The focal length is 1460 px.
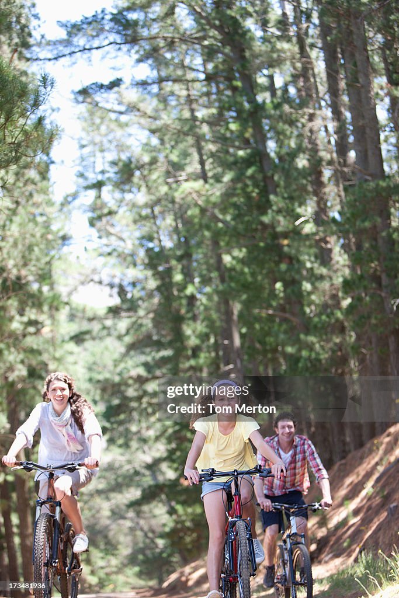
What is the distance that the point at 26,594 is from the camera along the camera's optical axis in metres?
32.6

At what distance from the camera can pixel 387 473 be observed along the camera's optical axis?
23781 mm

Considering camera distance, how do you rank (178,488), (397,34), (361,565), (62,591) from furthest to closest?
(178,488) → (397,34) → (361,565) → (62,591)

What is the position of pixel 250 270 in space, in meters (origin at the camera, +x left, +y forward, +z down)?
(-1.34, 38.06, -0.74)

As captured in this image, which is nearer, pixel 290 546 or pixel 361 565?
pixel 290 546

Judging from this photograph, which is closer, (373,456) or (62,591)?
(62,591)

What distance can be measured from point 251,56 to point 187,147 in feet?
82.5

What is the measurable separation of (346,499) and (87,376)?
92.2ft

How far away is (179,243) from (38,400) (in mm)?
16178

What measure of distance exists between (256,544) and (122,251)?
41.4m

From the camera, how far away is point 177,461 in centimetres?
5109

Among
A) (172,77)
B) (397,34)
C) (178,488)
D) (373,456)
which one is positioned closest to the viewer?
(397,34)

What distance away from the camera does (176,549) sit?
200ft

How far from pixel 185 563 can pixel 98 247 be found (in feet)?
42.6

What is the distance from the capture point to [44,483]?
12.5 metres

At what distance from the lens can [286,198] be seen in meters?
33.2

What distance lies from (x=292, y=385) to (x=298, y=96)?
6.64 meters

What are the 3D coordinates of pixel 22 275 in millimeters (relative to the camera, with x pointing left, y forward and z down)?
(4337, 35875, -565)

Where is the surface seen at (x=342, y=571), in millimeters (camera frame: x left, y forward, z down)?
(-1703, 17422, 3243)

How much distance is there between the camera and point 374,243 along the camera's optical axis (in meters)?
25.5

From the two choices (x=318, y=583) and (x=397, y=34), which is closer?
(x=318, y=583)

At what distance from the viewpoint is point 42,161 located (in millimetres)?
20062

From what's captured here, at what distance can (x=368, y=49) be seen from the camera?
906 inches
